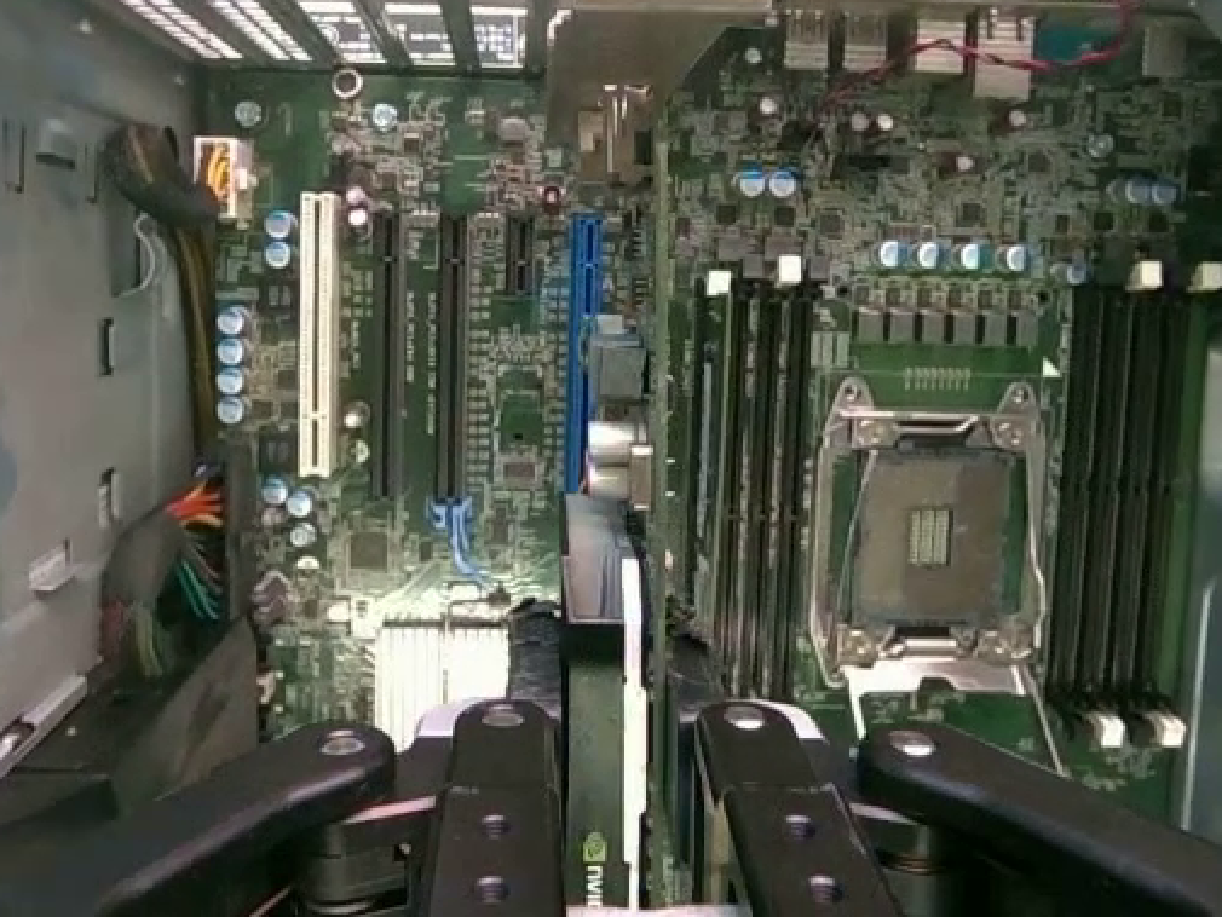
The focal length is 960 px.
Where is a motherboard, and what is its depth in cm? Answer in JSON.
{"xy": [906, 325], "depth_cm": 30.3}
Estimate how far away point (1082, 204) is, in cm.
30.6
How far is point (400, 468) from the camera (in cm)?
30.1
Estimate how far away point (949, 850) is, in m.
0.09
